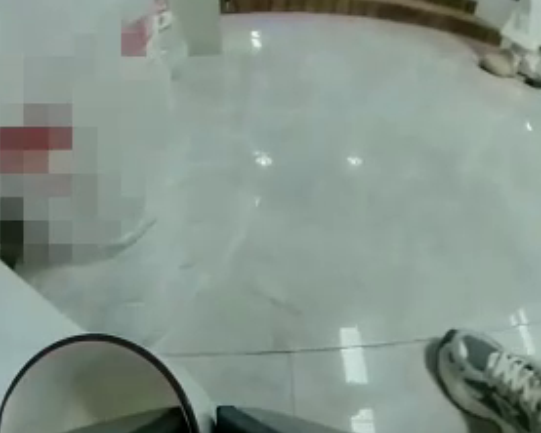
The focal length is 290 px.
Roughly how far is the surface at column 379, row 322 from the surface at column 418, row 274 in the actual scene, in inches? ~4.8 inches
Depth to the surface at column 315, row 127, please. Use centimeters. ~74.0 centimeters
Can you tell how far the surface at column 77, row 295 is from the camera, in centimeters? ~39.6 centimeters
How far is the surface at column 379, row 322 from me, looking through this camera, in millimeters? ~412 millimeters
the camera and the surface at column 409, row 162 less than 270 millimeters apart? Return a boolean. false
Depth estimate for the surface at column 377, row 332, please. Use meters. ~0.401 meters
